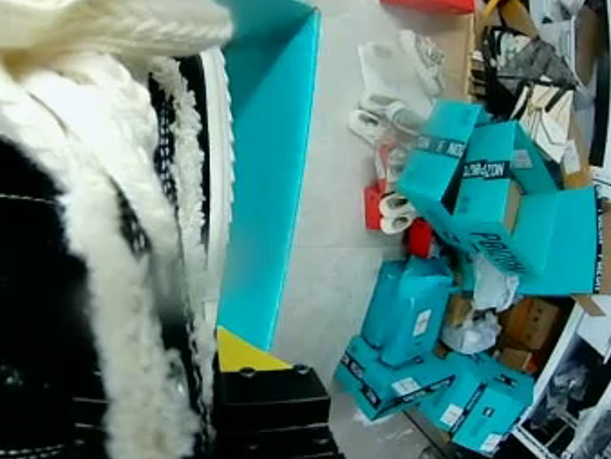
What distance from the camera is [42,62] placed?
5.2cm

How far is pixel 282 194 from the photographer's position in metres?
0.20

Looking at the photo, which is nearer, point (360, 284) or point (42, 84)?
point (42, 84)

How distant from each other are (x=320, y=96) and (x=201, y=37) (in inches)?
46.49

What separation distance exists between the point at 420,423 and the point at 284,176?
2150 millimetres

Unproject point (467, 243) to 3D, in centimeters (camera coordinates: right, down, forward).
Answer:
(57.5, 5.6, 125.4)

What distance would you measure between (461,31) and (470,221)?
86.2 centimetres

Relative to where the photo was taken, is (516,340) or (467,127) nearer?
(467,127)

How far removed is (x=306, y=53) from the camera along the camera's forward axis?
0.572 ft

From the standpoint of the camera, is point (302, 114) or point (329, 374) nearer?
point (302, 114)

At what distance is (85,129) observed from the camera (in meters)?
0.05

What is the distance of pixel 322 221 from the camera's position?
134.8 centimetres

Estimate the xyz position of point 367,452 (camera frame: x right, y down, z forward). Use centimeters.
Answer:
(49.7, 145.2, 218.3)

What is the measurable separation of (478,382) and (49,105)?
183.3 cm

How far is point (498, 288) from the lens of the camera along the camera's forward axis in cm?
132.7

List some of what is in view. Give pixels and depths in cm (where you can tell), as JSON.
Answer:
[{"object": "shoe", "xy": [42, 237]}, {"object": "box", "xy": [266, 183], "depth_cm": 20.8}]

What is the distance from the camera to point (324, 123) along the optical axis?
1.23m

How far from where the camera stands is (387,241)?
1526mm
